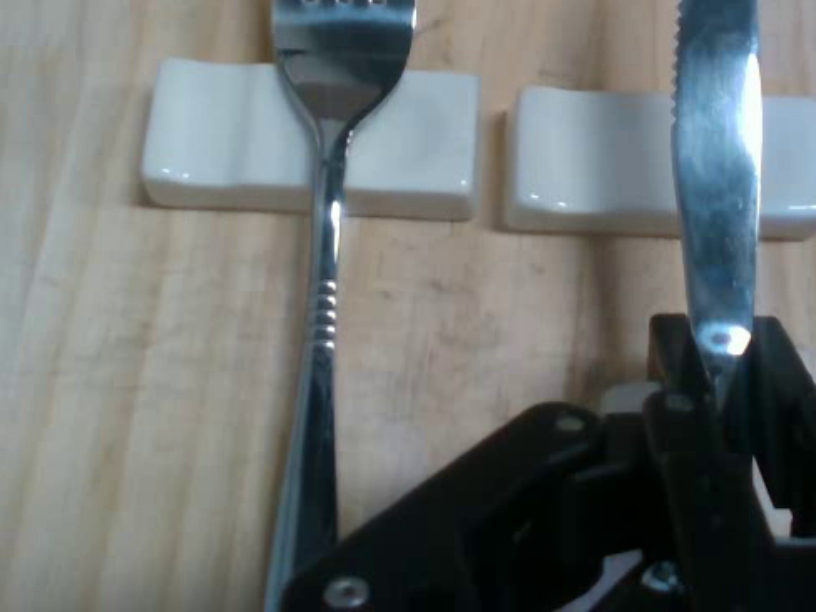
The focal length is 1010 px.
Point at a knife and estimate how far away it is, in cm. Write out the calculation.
Position in the image: (718, 127)
Opposite edges: (674, 117), (761, 117)
Apparent span = 761 - 674 = 87 px
Actual span ≈ 1.5 cm
Depth = focal length × actual span / apparent span = 1010 × 1.5 / 87 = 17.4 cm
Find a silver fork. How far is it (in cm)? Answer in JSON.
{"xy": [335, 61], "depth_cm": 22.8}
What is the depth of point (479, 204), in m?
0.24
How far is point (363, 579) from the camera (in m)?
0.10
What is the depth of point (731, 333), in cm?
17.1
